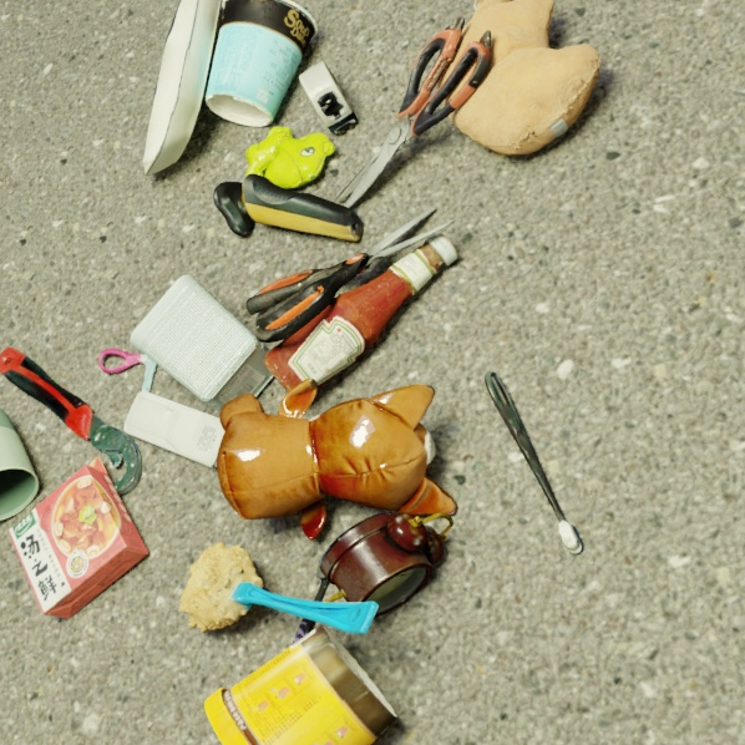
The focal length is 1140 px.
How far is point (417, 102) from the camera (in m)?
1.113
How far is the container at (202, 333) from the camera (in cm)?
112.0
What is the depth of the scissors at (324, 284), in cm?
109.0
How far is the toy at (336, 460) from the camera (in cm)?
99.9
